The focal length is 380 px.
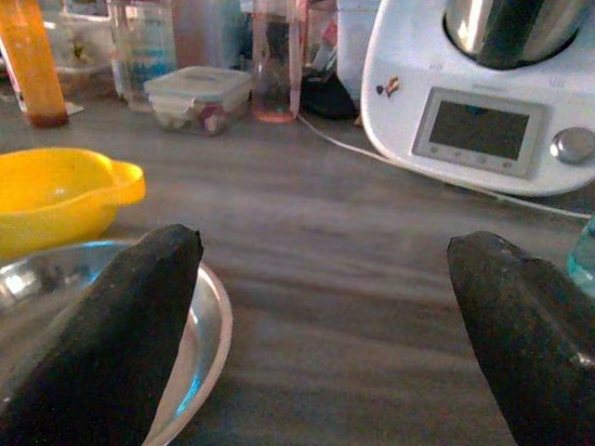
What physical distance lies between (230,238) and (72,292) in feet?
0.380

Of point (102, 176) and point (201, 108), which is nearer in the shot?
point (102, 176)

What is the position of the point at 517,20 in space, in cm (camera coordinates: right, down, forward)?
(21.3, -18.7, 36.1)

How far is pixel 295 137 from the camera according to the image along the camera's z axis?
0.514 meters

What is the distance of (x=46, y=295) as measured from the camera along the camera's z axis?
0.752 feet

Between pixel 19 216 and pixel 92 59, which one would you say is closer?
pixel 19 216

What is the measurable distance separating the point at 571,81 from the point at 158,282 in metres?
0.457

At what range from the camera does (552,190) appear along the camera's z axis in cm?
36.2

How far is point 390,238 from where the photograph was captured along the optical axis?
0.324 meters

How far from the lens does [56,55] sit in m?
0.519

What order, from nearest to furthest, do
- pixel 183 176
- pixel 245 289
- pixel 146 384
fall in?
pixel 146 384 < pixel 245 289 < pixel 183 176

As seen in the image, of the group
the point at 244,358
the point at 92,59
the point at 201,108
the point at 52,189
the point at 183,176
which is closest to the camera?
the point at 244,358

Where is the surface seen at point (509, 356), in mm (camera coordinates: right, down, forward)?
(41, 27, 72)

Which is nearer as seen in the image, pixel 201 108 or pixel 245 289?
pixel 245 289

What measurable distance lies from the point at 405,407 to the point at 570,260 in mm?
203

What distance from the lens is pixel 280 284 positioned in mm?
263

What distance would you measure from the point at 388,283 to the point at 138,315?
23.0 cm

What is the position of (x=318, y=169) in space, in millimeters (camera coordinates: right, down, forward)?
(26, -53, 433)

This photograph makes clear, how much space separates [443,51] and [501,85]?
0.240 feet

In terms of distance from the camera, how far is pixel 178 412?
6.75 inches

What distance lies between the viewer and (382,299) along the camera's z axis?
0.258 meters

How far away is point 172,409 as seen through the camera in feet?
0.569

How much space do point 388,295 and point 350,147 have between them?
0.265 m
